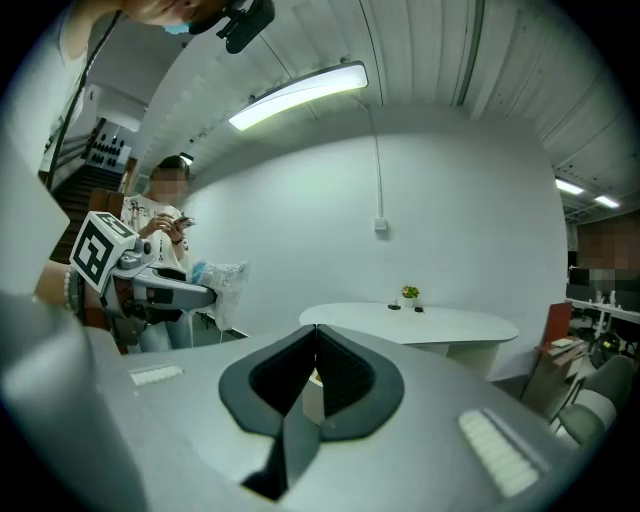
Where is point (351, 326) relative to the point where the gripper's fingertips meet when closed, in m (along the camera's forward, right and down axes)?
(0.546, 0.157, 0.290)

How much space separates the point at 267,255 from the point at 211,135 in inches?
68.65

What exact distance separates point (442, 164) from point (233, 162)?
2.40 meters

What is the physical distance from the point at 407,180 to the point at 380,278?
74.9cm

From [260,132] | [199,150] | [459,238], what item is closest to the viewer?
[459,238]

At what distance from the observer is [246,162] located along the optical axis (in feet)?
5.43

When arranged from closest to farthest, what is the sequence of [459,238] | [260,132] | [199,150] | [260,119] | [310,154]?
1. [459,238]
2. [260,119]
3. [310,154]
4. [260,132]
5. [199,150]

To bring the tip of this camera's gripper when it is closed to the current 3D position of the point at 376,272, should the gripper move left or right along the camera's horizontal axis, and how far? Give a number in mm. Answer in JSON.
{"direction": "right", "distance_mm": 414}

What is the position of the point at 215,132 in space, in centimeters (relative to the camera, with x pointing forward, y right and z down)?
(134.7, -127.8, -148.3)

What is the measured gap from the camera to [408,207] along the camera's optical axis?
95.7cm

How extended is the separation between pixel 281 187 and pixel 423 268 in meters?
1.40

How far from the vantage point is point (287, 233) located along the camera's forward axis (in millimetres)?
1338

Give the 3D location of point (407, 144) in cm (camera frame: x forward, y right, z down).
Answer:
(95.3, 70.4, -86.4)

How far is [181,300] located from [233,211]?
1.87 m

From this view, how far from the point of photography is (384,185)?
40.46 inches

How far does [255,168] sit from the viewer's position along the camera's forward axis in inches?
62.01

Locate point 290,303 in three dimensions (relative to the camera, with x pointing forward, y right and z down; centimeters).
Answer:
(129.6, -25.6, 45.4)

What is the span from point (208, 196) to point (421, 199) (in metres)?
2.73

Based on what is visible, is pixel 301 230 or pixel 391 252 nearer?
pixel 391 252

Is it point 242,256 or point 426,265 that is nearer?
point 426,265

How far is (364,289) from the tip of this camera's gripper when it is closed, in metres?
1.03

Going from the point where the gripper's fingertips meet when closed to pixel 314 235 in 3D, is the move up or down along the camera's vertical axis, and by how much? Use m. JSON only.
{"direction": "up", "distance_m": 0.194}

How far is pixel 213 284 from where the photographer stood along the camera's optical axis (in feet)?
0.57

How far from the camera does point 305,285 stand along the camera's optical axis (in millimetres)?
1243

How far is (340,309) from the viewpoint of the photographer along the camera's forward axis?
0.88m

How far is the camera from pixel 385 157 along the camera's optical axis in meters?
1.02
